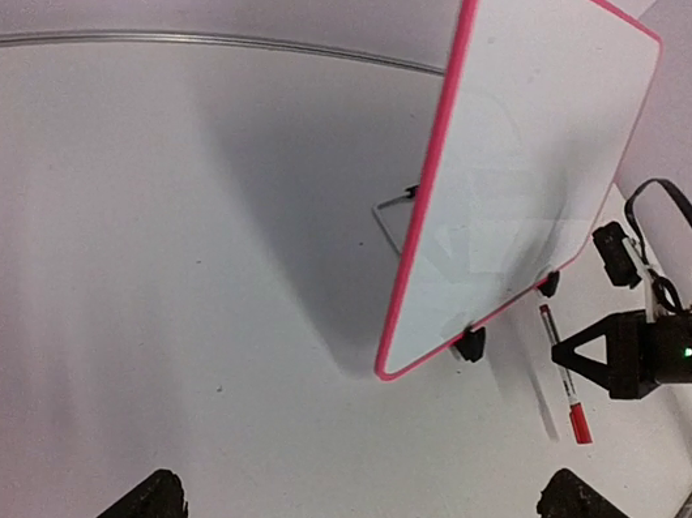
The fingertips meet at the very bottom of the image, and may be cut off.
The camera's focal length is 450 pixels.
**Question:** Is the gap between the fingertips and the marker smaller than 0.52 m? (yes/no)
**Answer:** yes

